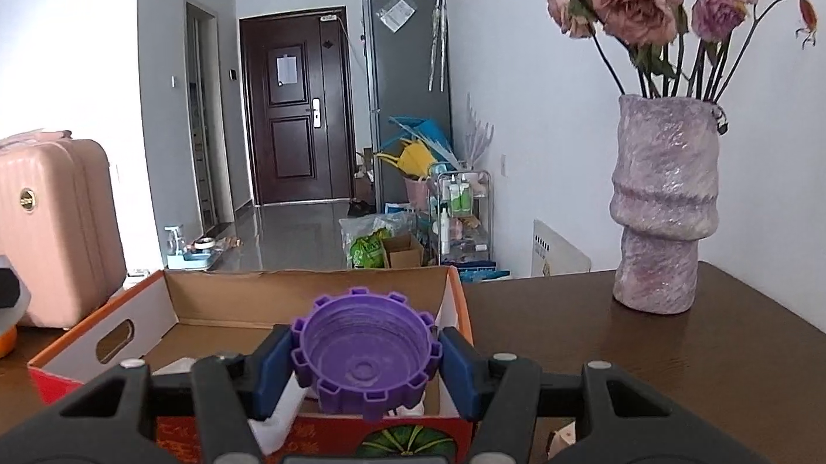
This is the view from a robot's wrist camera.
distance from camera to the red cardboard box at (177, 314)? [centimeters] 47 centimetres.
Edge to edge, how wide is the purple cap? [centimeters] 5 centimetres.
